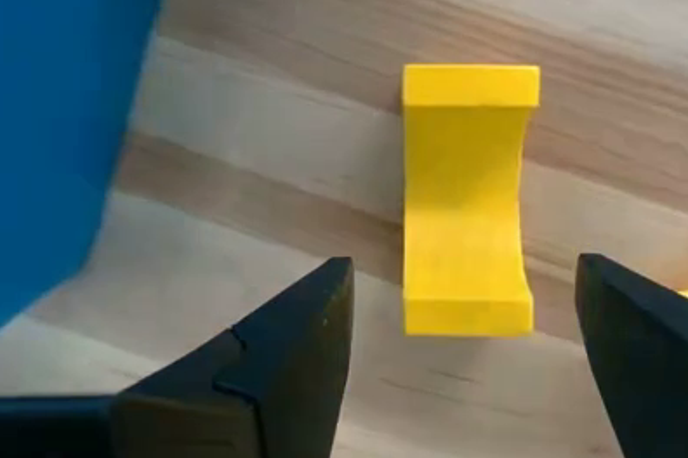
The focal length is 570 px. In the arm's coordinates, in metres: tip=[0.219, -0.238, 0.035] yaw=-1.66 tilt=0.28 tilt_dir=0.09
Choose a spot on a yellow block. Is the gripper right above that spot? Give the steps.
Yellow block: at (466, 198)
Where the gripper would land: (464, 247)
Offset right in the picture: about 0.000 m
Offset up in the picture: about 0.011 m
Picture right, in the arm's axes = (cos(yaw), sin(yaw)) = (cos(-1.66), sin(-1.66)) = (-0.089, -0.996)
Picture up, in the arm's axes = (-sin(yaw), cos(yaw)) = (0.996, -0.089)
Move = offset right * picture right + offset up * picture up = 0.000 * (-0.089, -0.996) + 0.011 * (0.996, -0.089) = (0.011, -0.001) m
Goal = tip + move = (0.219, -0.238) + (0.011, -0.001) = (0.230, -0.239) m
Length of the move = sqrt(0.011^2 + (-0.001)^2) = 0.011 m
Lined up (within 0.02 m)? 0.011 < 0.02, so yes
